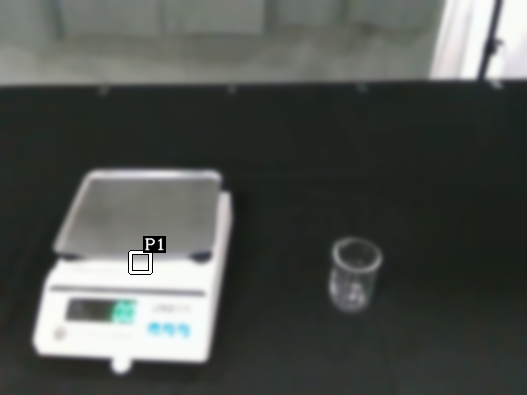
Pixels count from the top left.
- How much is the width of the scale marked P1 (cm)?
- Around 18.7 centimetres, I'd say.
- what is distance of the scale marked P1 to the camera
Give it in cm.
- 58.9 centimetres from the camera.
